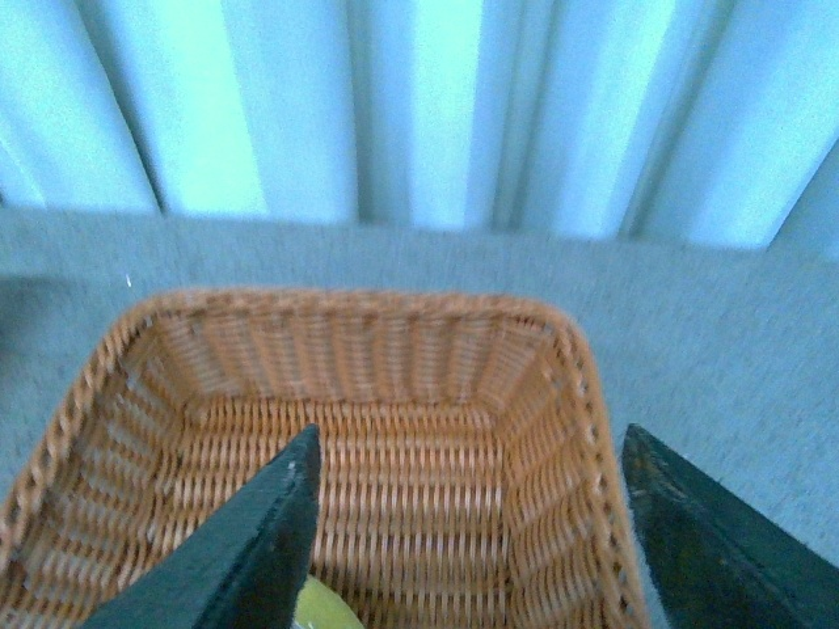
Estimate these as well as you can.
For the jaws to reach the brown basket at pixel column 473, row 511, they need to travel 1.8 cm to the right, 13.8 cm down and 9.8 cm forward.
